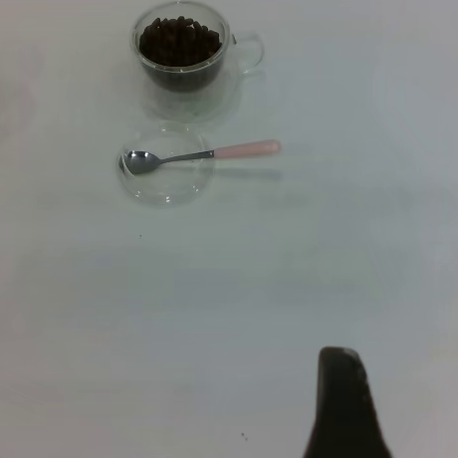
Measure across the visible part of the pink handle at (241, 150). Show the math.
Actual size ≈ 6.1 cm
Endpoints: (214, 154), (280, 145)
Size in pixels = √((280 - 214)² + (154 - 145)²) = 67 px
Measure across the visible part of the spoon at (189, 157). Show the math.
Actual size ≈ 13.9 cm
Endpoints: (125, 163), (278, 151)
Size in pixels = √((278 - 125)² + (163 - 151)²) = 153 px
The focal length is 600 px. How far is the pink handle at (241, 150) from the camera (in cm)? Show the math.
Distance from the camera = focal length × actual size / size in pixels = 600 × 6.1 / 67 = 54.6 cm
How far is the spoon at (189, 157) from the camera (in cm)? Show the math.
Distance from the camera = focal length × actual size / size in pixels = 600 × 13.9 / 153 = 54.5 cm
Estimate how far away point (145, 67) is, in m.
0.530
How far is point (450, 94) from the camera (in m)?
0.590
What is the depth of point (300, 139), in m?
0.566
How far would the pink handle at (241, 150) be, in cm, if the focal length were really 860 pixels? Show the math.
Distance from the camera = focal length × actual size / size in pixels = 860 × 6.1 / 67 = 78.3 cm
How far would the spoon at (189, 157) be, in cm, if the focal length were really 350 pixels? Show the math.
Distance from the camera = focal length × actual size / size in pixels = 350 × 13.9 / 153 = 31.8 cm
